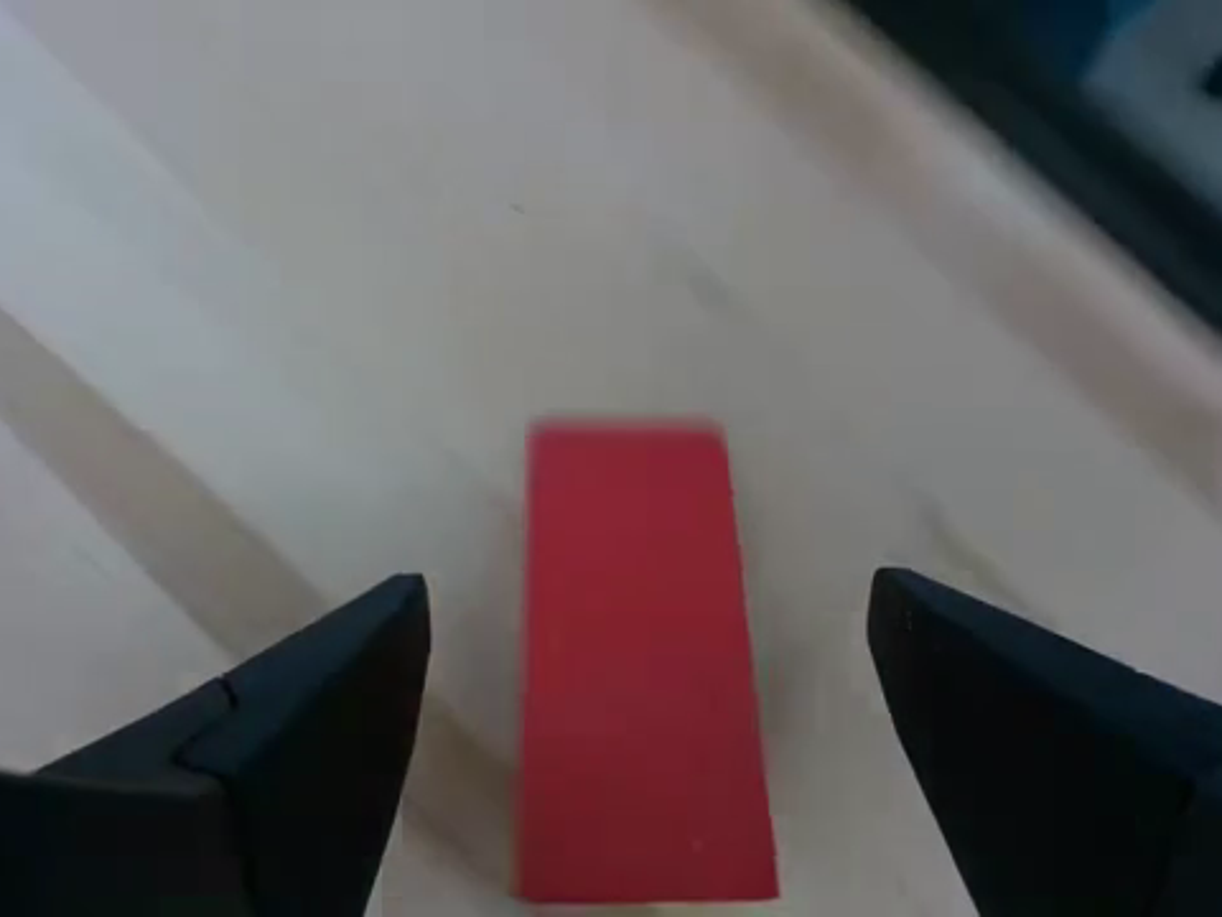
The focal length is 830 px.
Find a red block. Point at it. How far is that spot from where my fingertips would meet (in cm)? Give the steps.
Where the fingertips would meet: pixel (649, 611), depth ≈ 11.0 cm
Red block: pixel (647, 829), depth ≈ 9.9 cm
Ahead = object depth - fingertip depth = 9.9 - 11.0 = -1.1 cm
Right of the fingertips ≈ -0.1 cm
Down from the fingertips ≈ 2.4 cm
Distance = √(ahead² + right² + down²) = √((-1.1)² + (-0.1)² + 2.4²) = 2.6 cm
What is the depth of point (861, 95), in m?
0.141
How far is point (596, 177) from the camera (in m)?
0.136
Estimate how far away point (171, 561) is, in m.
0.122
